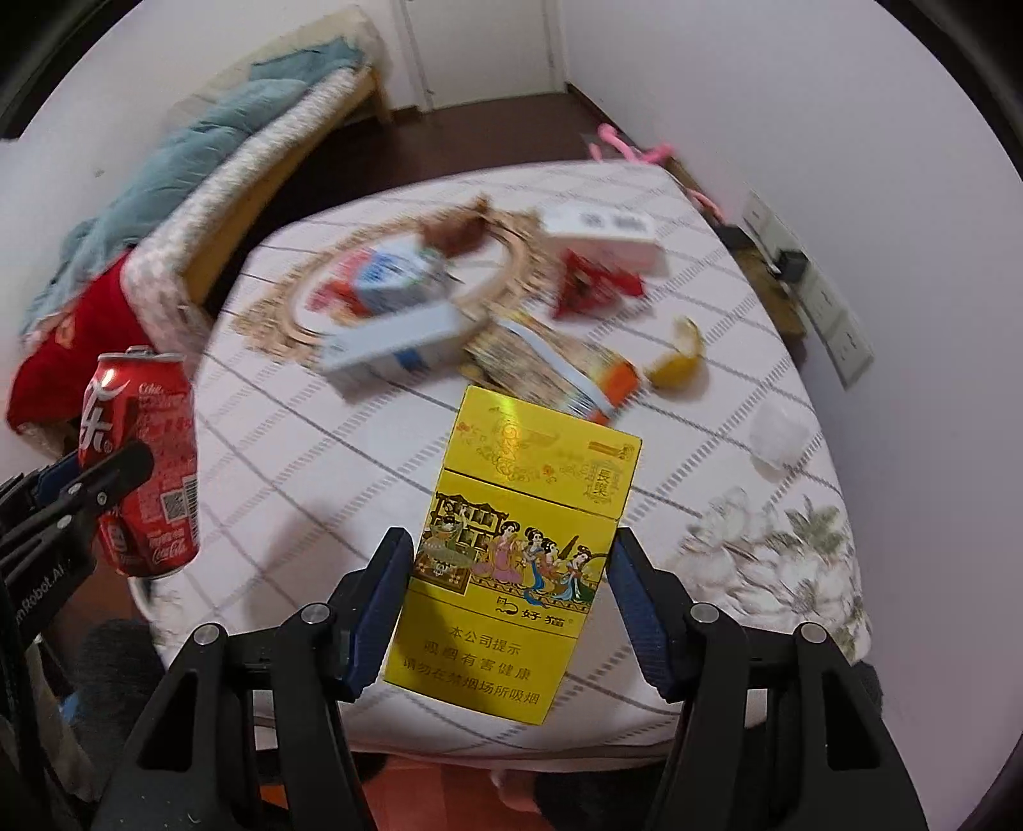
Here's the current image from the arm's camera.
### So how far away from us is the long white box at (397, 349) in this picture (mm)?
About 247 millimetres.

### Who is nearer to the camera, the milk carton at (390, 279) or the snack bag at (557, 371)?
The snack bag.

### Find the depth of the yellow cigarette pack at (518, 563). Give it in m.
About 0.104 metres.

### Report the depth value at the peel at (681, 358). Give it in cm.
About 22.0 centimetres.

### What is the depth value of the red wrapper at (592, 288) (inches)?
About 10.2 inches.

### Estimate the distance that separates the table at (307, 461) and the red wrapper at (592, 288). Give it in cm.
About 23.5 centimetres.

